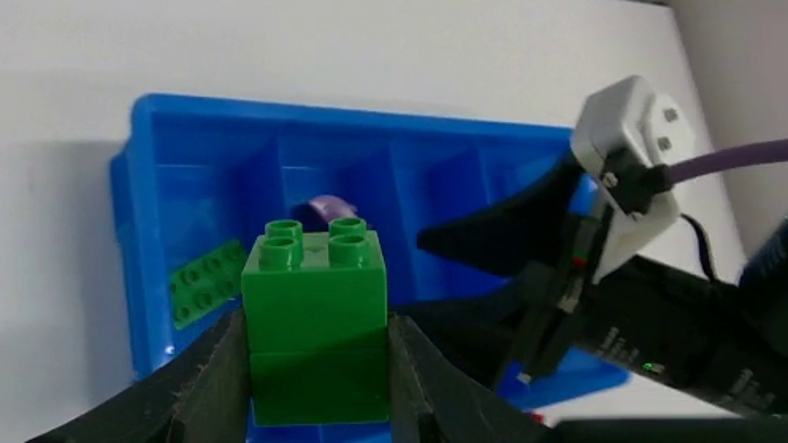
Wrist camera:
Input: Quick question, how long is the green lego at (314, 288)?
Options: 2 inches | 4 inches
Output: 2 inches
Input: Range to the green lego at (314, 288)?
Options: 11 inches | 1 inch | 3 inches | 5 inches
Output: 5 inches
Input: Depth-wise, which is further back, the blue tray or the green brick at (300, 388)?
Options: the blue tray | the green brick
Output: the blue tray
